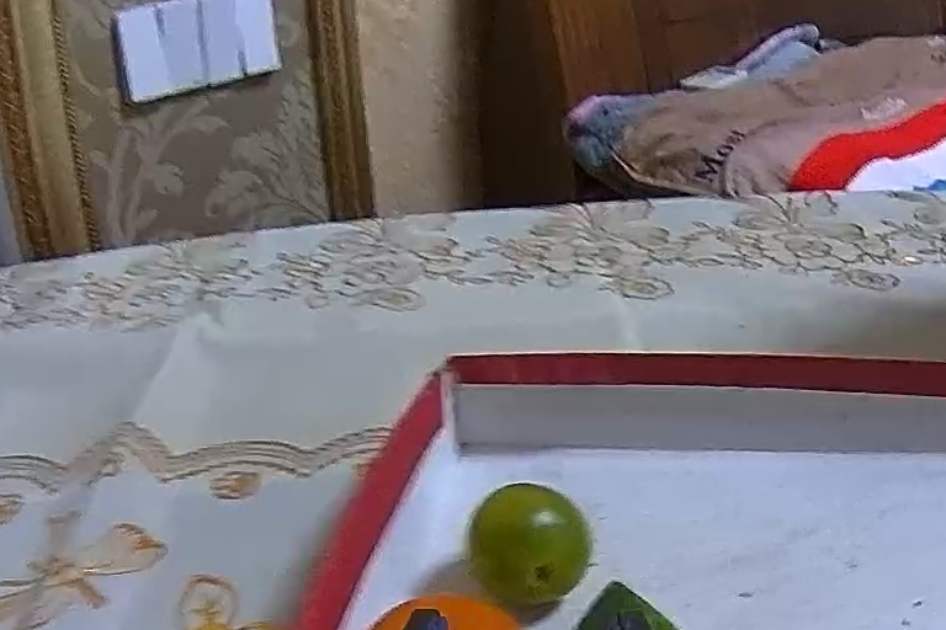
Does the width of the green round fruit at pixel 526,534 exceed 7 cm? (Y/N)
N.

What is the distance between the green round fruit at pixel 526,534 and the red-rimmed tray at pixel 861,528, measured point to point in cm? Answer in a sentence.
The green round fruit at pixel 526,534 and the red-rimmed tray at pixel 861,528 are 11.0 cm apart.

